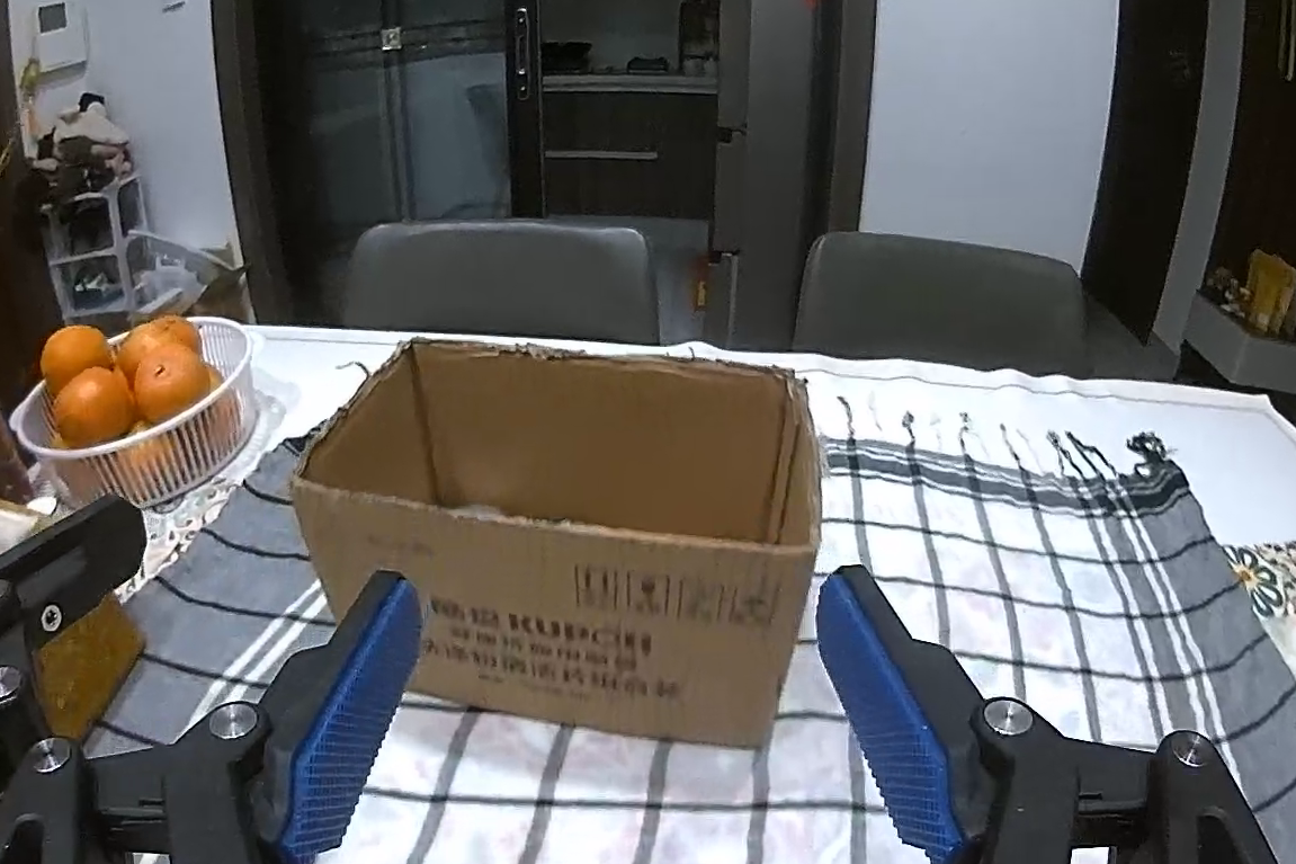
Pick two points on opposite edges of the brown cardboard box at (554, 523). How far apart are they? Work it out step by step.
True size ≈ 19.9 cm
Edge pixels: (535, 718), (571, 354)
Size in pixels = sqrt((571 - 535)^2 + (718 - 354)^2) = 366 px
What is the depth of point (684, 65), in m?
3.325
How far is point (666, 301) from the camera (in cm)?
268.3
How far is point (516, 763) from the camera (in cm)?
32.0
